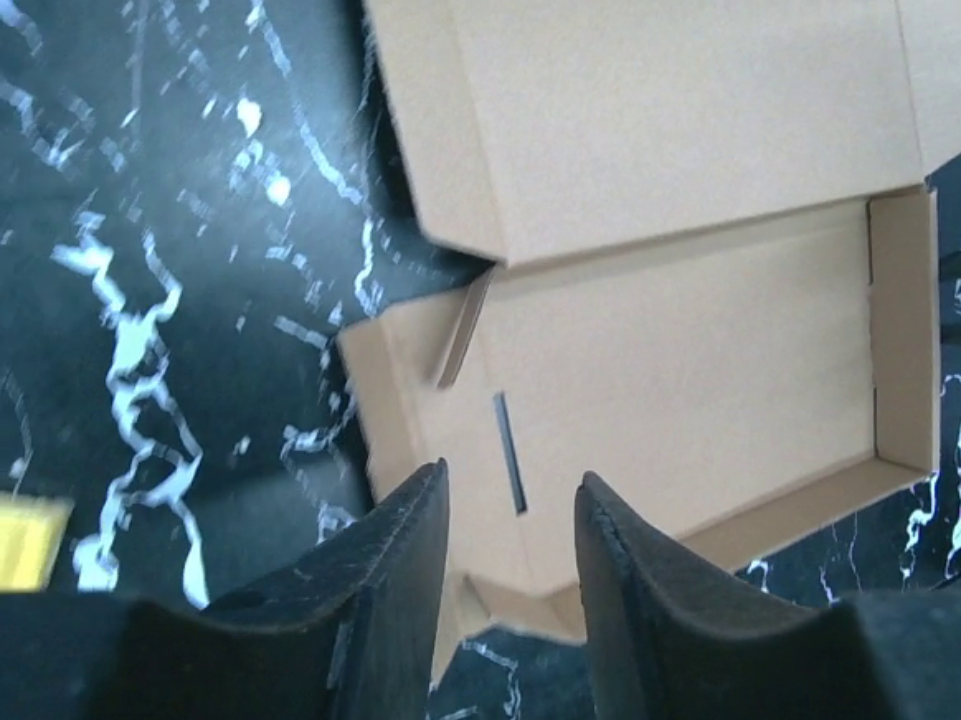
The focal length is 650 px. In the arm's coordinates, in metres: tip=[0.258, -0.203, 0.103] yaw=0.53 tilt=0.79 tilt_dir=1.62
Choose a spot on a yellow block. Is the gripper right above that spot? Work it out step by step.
Yellow block: at (30, 521)
Spot straight below the gripper: (409, 411)
Gap right in the image ~ -0.111 m
Gap up in the image ~ -0.022 m
Image right, in the arm's axes = (cos(yaw), sin(yaw)) = (cos(0.53), sin(0.53)) = (0.863, 0.506)
Image up, in the arm's axes = (-sin(yaw), cos(yaw)) = (-0.506, 0.863)
Move = gap right * image right + gap up * image up = -0.111 * (0.863, 0.506) + (-0.022) * (-0.506, 0.863) = (-0.085, -0.075) m
New position = tip + move = (0.258, -0.203) + (-0.085, -0.075) = (0.173, -0.278) m
Distance to move = sqrt((-0.085)**2 + (-0.075)**2) = 0.113 m
Lined up (within 0.02 m)? 0.113 >= 0.02, so no
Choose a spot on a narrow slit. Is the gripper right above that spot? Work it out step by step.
Narrow slit: at (501, 397)
Spot straight below the gripper: (409, 411)
Gap right in the image ~ 0.036 m
Gap up in the image ~ 0.002 m
Image right, in the arm's axes = (cos(yaw), sin(yaw)) = (cos(0.53), sin(0.53)) = (0.863, 0.506)
Image up, in the arm's axes = (-sin(yaw), cos(yaw)) = (-0.506, 0.863)
Move = gap right * image right + gap up * image up = 0.036 * (0.863, 0.506) + 0.002 * (-0.506, 0.863) = (0.030, 0.020) m
New position = tip + move = (0.258, -0.203) + (0.030, 0.020) = (0.288, -0.183) m
Distance to move = sqrt(0.030**2 + 0.020**2) = 0.036 m
Lined up (within 0.02 m)? 0.036 >= 0.02, so no
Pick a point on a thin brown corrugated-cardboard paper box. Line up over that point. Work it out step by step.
Thin brown corrugated-cardboard paper box: at (687, 177)
Spot straight below the gripper: (409, 411)
Gap right in the image ~ 0.095 m
Gap up in the image ~ 0.080 m
Image right, in the arm's axes = (cos(yaw), sin(yaw)) = (cos(0.53), sin(0.53)) = (0.863, 0.506)
Image up, in the arm's axes = (-sin(yaw), cos(yaw)) = (-0.506, 0.863)
Move = gap right * image right + gap up * image up = 0.095 * (0.863, 0.506) + 0.080 * (-0.506, 0.863) = (0.042, 0.117) m
New position = tip + move = (0.258, -0.203) + (0.042, 0.117) = (0.300, -0.086) m
Distance to move = sqrt(0.042**2 + 0.117**2) = 0.124 m
Lined up to begin with (within 0.02 m)? 0.124 >= 0.02, so no
